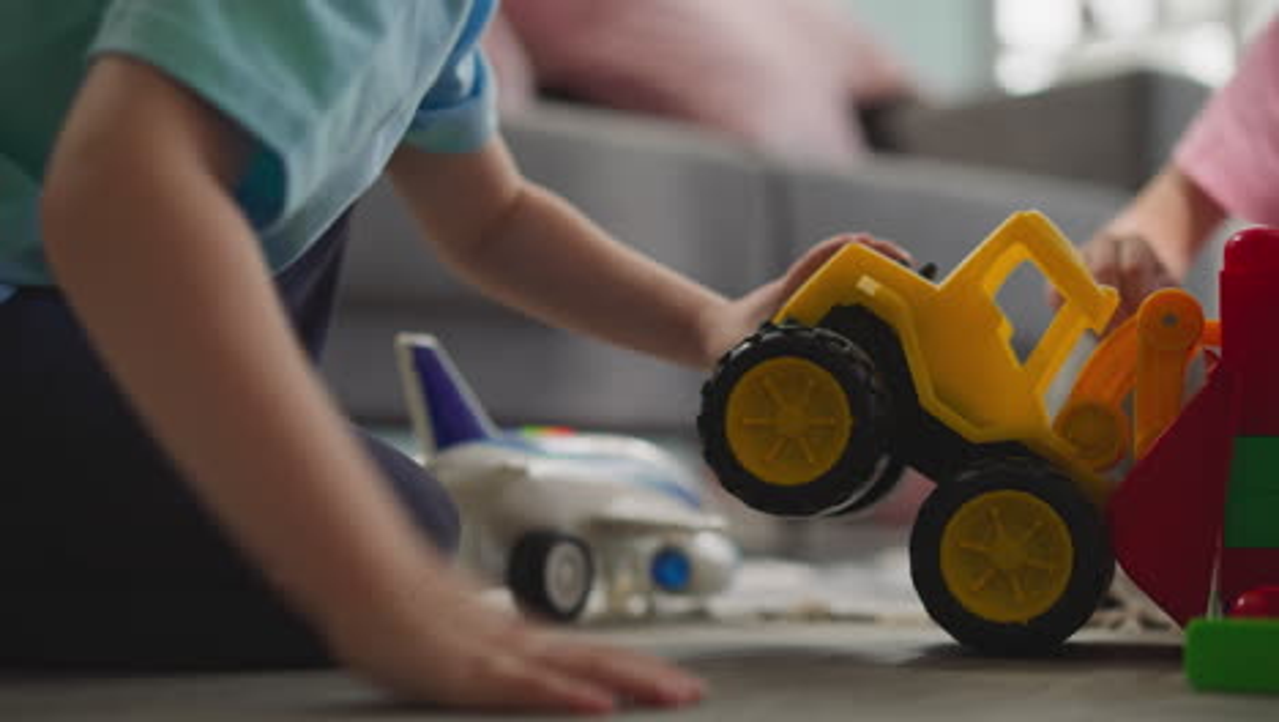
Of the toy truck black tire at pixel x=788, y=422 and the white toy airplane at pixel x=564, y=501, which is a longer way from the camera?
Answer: white toy airplane
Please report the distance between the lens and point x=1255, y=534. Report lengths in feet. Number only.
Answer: 4.4
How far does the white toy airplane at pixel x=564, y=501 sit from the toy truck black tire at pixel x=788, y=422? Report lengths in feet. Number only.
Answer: 1.3
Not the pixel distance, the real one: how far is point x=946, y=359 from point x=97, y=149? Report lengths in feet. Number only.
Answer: 1.6
